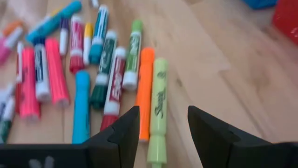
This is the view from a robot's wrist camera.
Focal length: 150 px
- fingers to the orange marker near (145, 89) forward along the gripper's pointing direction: 64 millimetres
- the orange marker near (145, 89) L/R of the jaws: Left
